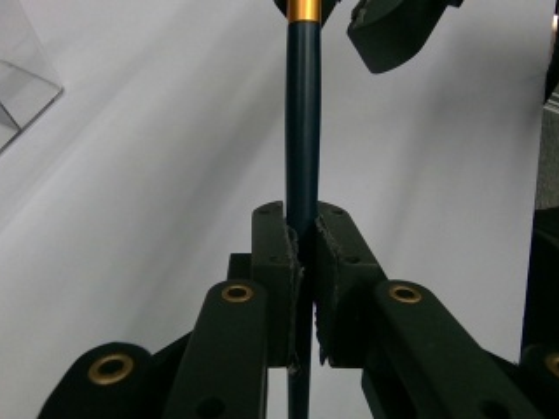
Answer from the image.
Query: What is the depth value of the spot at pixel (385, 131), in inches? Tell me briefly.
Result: Looking through the camera, the spot at pixel (385, 131) is about 10.2 inches away.
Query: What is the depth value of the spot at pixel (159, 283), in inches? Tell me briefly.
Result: Looking through the camera, the spot at pixel (159, 283) is about 7.7 inches away.
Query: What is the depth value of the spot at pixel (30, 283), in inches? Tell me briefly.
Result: Looking through the camera, the spot at pixel (30, 283) is about 7.4 inches away.
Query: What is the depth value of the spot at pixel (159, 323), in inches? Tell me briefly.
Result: Looking through the camera, the spot at pixel (159, 323) is about 7.4 inches away.
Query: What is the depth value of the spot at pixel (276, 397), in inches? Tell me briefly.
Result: Looking through the camera, the spot at pixel (276, 397) is about 7.0 inches away.
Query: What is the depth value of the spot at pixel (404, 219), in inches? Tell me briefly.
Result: Looking through the camera, the spot at pixel (404, 219) is about 9.1 inches away.
